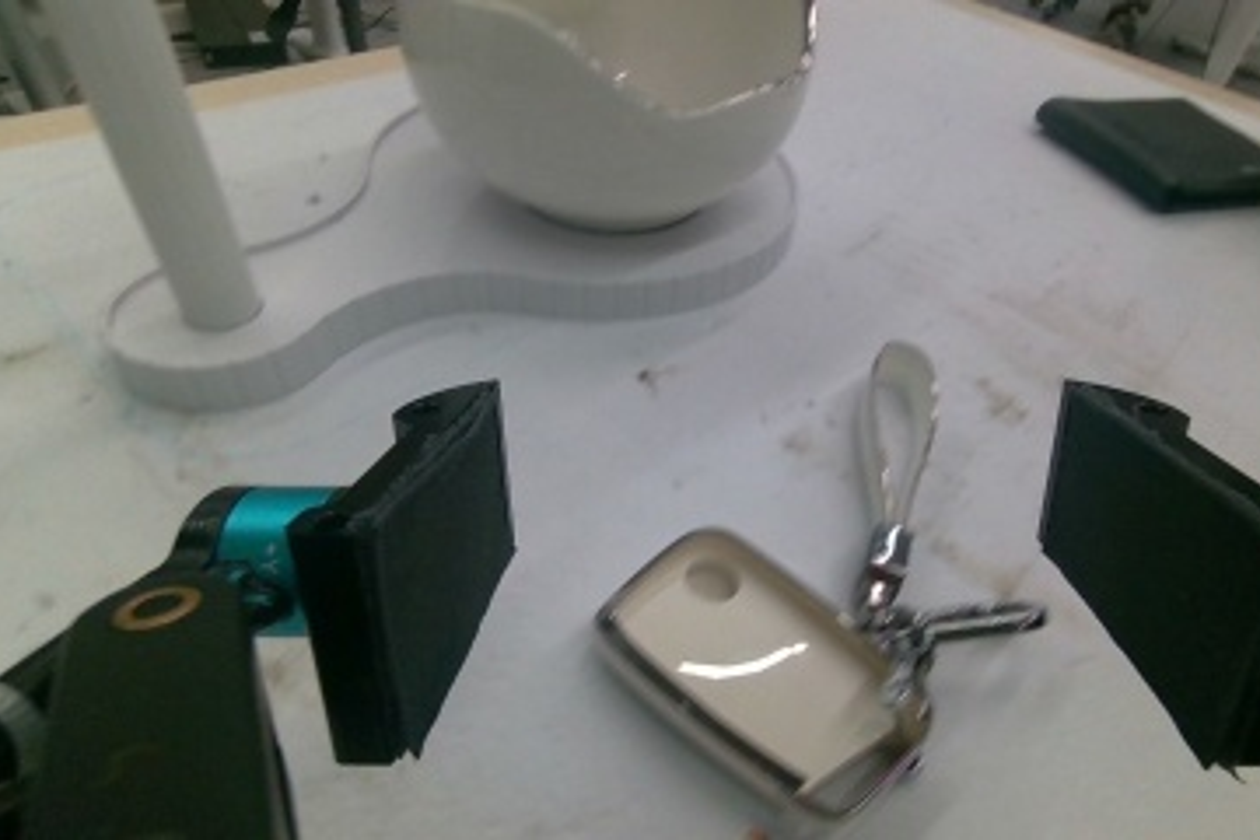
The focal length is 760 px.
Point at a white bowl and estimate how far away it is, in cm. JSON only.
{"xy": [610, 103], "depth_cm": 20.8}
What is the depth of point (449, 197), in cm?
27.2
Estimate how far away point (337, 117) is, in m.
0.334
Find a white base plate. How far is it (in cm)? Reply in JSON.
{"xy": [372, 271], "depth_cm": 23.6}
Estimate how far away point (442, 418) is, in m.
0.093
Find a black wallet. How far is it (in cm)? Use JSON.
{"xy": [1160, 148], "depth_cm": 38.6}
